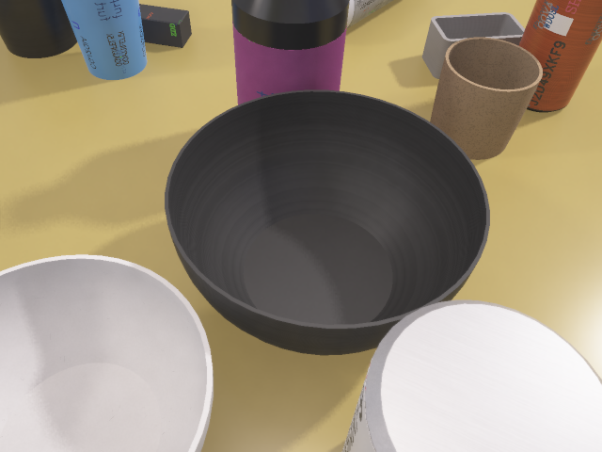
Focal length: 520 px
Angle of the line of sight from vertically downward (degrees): 40°
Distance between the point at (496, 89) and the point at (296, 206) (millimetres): 146 mm
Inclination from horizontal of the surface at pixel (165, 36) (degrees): 90°
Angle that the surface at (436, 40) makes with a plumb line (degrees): 0°
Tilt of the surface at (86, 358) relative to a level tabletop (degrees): 43°
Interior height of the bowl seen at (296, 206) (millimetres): 70 mm
